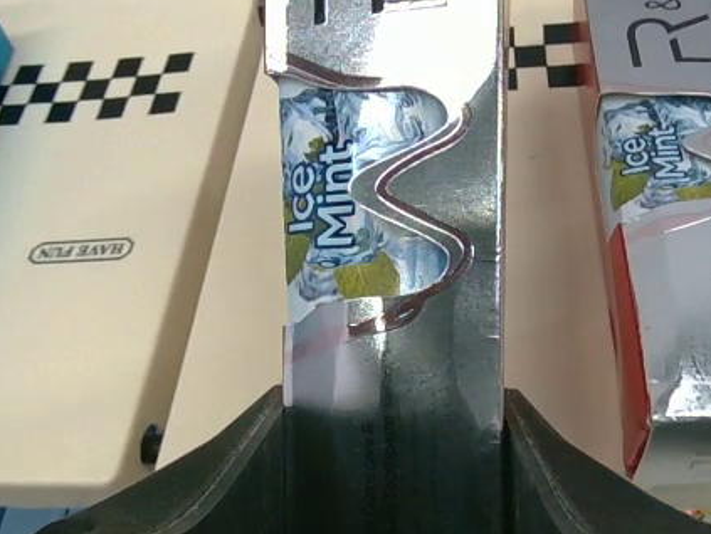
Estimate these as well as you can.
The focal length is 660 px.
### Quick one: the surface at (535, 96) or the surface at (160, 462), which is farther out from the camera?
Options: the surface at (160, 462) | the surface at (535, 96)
the surface at (535, 96)

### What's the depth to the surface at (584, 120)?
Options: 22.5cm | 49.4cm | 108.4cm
22.5cm

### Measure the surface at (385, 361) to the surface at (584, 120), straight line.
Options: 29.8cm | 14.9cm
14.9cm

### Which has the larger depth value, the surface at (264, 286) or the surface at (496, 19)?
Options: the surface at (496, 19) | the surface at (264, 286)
the surface at (264, 286)

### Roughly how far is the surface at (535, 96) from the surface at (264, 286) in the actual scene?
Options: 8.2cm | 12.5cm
12.5cm

